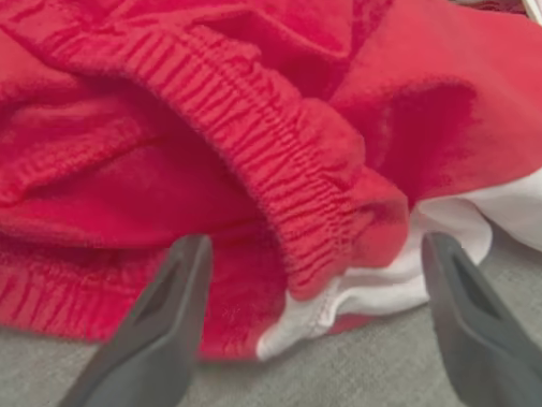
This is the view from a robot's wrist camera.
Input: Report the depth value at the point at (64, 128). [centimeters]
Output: ~12.4 centimeters
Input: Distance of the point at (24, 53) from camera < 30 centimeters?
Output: yes
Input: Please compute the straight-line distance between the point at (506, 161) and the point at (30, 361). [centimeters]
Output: ~12.8 centimeters
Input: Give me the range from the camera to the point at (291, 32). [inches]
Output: ~5.4 inches
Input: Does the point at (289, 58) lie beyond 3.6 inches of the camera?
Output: yes
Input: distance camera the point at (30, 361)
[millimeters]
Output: ~126 millimeters
